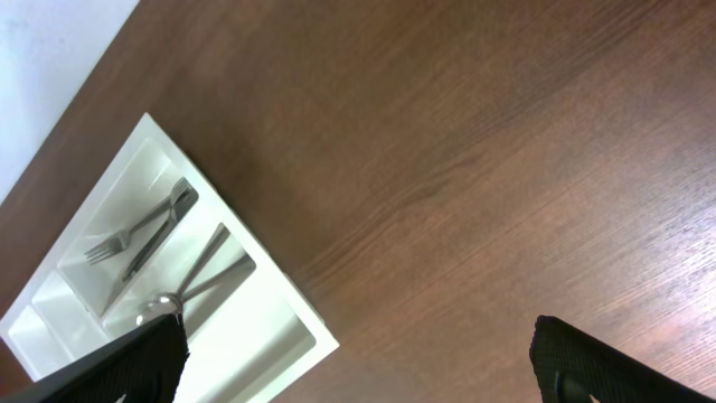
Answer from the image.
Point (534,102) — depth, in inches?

13.3

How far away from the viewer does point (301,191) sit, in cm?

41.7

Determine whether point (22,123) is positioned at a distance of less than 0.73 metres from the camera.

yep

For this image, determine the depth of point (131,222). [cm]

48.6

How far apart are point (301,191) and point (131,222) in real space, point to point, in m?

0.253

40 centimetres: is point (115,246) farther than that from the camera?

yep

